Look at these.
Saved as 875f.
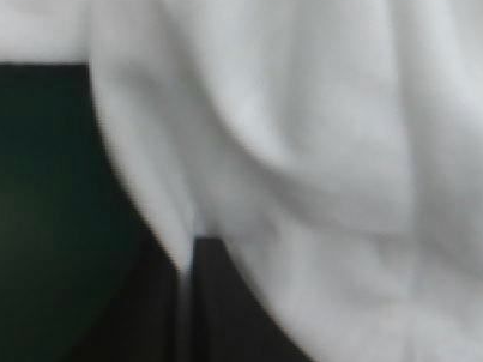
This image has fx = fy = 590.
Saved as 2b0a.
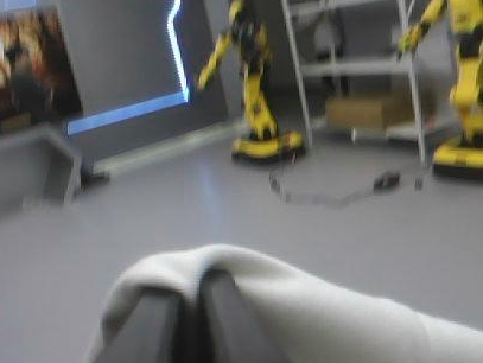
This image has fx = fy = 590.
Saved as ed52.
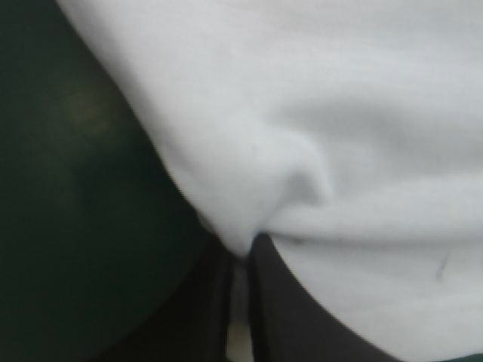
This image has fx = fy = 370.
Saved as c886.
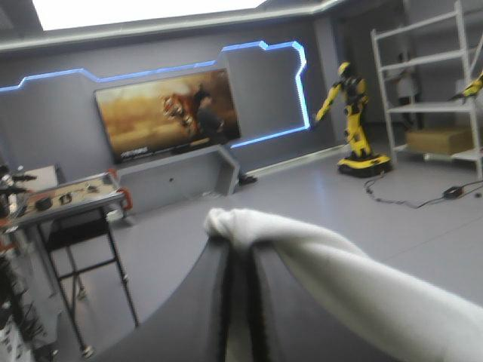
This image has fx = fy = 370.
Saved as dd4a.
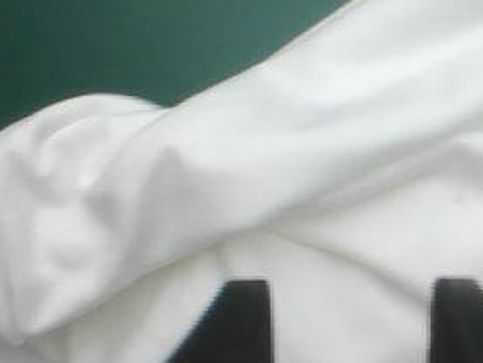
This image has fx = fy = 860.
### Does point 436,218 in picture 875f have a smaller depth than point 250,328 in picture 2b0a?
nope

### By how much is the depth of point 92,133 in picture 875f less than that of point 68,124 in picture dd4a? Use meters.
0.211 meters

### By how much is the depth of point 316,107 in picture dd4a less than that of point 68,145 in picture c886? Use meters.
3.770 meters

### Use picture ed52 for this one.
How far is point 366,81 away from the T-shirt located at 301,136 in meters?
0.022 meters

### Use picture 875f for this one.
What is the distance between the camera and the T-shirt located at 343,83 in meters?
0.103 meters

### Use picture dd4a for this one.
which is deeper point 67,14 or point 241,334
point 67,14

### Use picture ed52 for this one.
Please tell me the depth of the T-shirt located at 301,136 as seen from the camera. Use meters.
0.102 meters

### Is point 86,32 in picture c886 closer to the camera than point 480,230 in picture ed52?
nope

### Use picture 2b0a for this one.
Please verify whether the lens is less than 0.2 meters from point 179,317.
yep

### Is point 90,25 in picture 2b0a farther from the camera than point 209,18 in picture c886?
nope

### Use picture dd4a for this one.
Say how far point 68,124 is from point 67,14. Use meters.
0.049 meters

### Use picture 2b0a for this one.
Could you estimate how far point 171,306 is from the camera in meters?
0.099 meters

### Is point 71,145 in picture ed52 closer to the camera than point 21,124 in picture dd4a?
yep

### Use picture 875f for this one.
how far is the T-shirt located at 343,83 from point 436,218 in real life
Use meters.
0.032 meters

